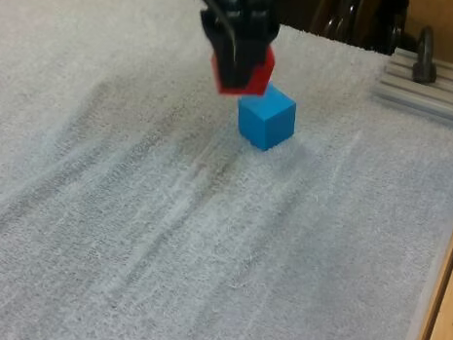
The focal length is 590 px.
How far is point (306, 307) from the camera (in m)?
0.442
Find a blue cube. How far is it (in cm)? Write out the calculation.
Pixel: (266, 116)
Opposite edges: (240, 130), (295, 104)
Apparent size = √((295 - 240)² + (130 - 104)²) = 61 px
Actual size ≈ 5.8 cm
Depth = focal length · actual size / apparent size = 590 · 5.8 / 61 = 56.1 cm
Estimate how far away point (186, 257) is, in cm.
47.1
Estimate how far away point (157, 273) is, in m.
0.460
